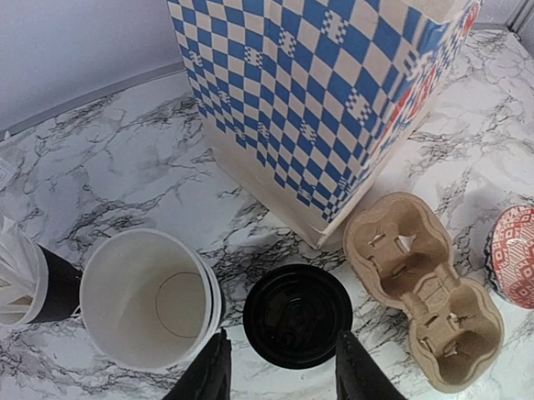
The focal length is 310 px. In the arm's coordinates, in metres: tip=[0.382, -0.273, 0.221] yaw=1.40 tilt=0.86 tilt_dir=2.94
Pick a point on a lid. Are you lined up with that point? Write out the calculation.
Lid: pixel (297, 308)
Where the gripper would land if lowered straight down: (277, 330)
Gap right in the picture ≈ 0.017 m
Gap up in the picture ≈ 0.018 m
Picture right, in the arm's axes = (cos(yaw), sin(yaw)) = (cos(1.40), sin(1.40)) = (0.170, 0.985)
Picture up, in the arm's axes = (-sin(yaw), cos(yaw)) = (-0.985, 0.170)
Move = gap right * picture right + gap up * picture up = 0.017 * (0.170, 0.985) + 0.018 * (-0.985, 0.170) = (-0.015, 0.020) m
Goal = tip + move = (0.382, -0.273) + (-0.015, 0.020) = (0.367, -0.253) m
Distance to move = sqrt((-0.015)^2 + 0.020^2) = 0.025 m
Lined up (within 0.02 m)? 0.025 >= 0.02, so no
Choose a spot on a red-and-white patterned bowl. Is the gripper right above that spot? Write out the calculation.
Red-and-white patterned bowl: pixel (522, 250)
Where the gripper would land if lowered straight down: (277, 330)
Gap right in the picture ≈ 0.305 m
Gap up in the picture ≈ 0.057 m
Picture right, in the arm's axes = (cos(yaw), sin(yaw)) = (cos(1.40), sin(1.40)) = (0.170, 0.985)
Picture up, in the arm's axes = (-sin(yaw), cos(yaw)) = (-0.985, 0.170)
Move = gap right * picture right + gap up * picture up = 0.305 * (0.170, 0.985) + 0.057 * (-0.985, 0.170) = (-0.004, 0.310) m
Goal = tip + move = (0.382, -0.273) + (-0.004, 0.310) = (0.378, 0.037) m
Distance to move = sqrt((-0.004)^2 + 0.310^2) = 0.310 m
Lined up (within 0.02 m)? 0.310 >= 0.02, so no
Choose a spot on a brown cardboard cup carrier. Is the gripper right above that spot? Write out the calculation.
Brown cardboard cup carrier: pixel (397, 244)
Where the gripper would land if lowered straight down: (277, 330)
Gap right in the picture ≈ 0.132 m
Gap up in the picture ≈ 0.083 m
Picture right, in the arm's axes = (cos(yaw), sin(yaw)) = (cos(1.40), sin(1.40)) = (0.170, 0.985)
Picture up, in the arm's axes = (-sin(yaw), cos(yaw)) = (-0.985, 0.170)
Move = gap right * picture right + gap up * picture up = 0.132 * (0.170, 0.985) + 0.083 * (-0.985, 0.170) = (-0.059, 0.144) m
Goal = tip + move = (0.382, -0.273) + (-0.059, 0.144) = (0.323, -0.129) m
Distance to move = sqrt((-0.059)^2 + 0.144^2) = 0.156 m
Lined up (within 0.02 m)? 0.156 >= 0.02, so no
